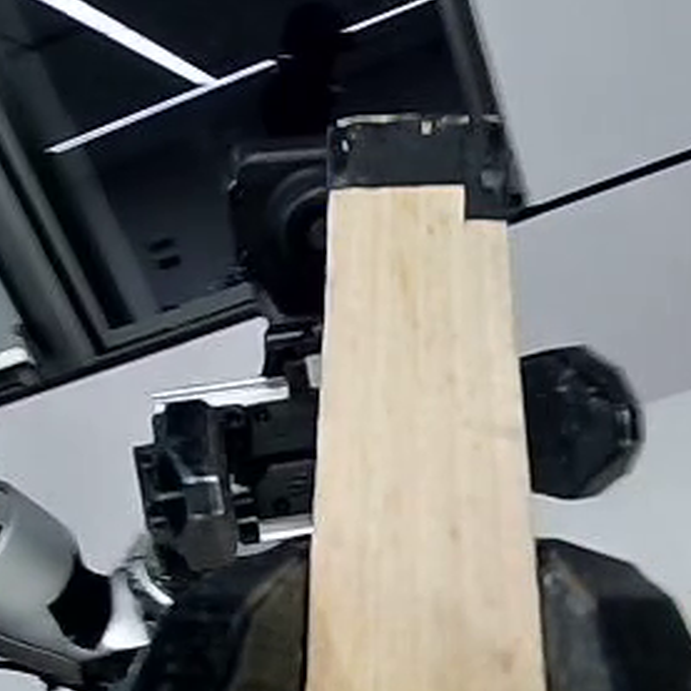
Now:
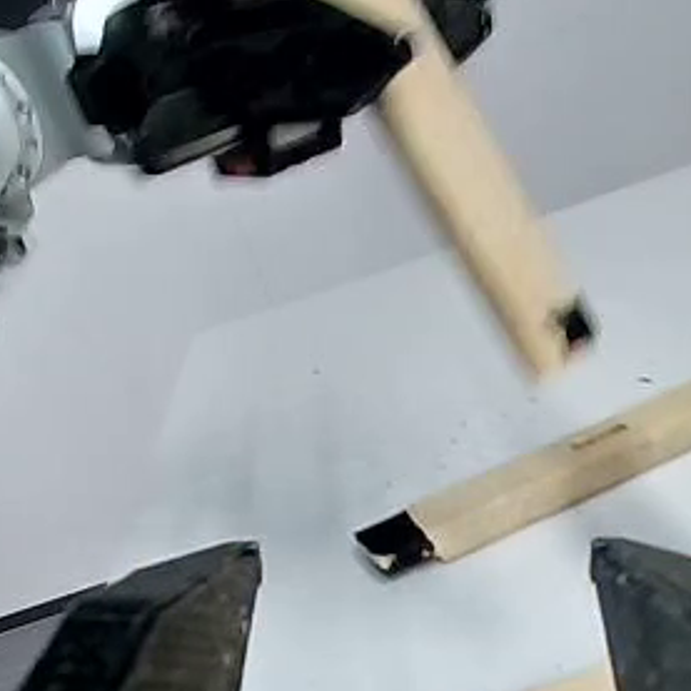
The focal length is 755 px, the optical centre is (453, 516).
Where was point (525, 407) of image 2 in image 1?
[679, 599]
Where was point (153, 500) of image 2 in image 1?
hidden
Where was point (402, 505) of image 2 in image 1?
out of view
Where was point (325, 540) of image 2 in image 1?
out of view
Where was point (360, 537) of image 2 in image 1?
out of view
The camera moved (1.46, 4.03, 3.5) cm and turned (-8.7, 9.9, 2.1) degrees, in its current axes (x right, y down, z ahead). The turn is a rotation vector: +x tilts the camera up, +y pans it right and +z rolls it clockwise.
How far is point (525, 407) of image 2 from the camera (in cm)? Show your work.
Match in image 1: (679, 599)
Lens distortion: small
Without the rotation = (679, 599) rotated by (8.7, -9.9, -2.1) degrees = (542, 477)
Shift in y = 477 − 407 = 70 px
Pixels from centre = 477 − 516 = -39 px
Depth = (focal length × move down − pixels from centre × move ahead) / shift = (755 × 4.03 − (-39) × 3.5) / 70 = (3042.65 − (-136.5)) / 70 = 3179.15 / 70 = 45.4 cm
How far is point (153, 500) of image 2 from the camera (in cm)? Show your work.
Match in image 1: hidden, so can't triangulate
Depth ≈ 50.4 cm
